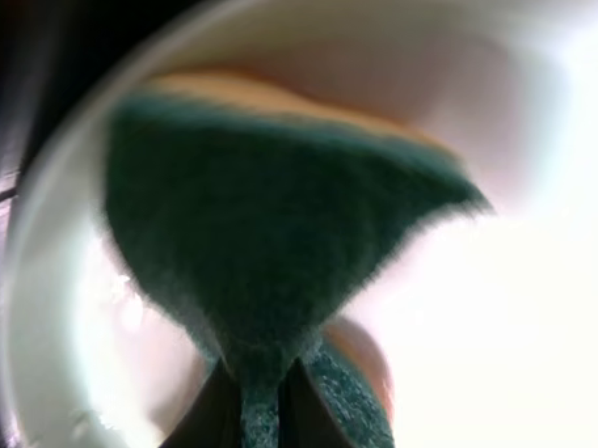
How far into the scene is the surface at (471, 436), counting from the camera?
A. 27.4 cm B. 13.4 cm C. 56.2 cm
B

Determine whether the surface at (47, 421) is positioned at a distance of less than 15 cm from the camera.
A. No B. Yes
B

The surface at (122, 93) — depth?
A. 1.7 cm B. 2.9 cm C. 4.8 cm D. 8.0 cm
D

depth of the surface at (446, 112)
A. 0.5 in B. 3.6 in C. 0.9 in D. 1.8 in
B

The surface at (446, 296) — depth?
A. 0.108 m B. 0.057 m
A

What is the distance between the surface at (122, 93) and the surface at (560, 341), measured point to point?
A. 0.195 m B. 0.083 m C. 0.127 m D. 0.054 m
C

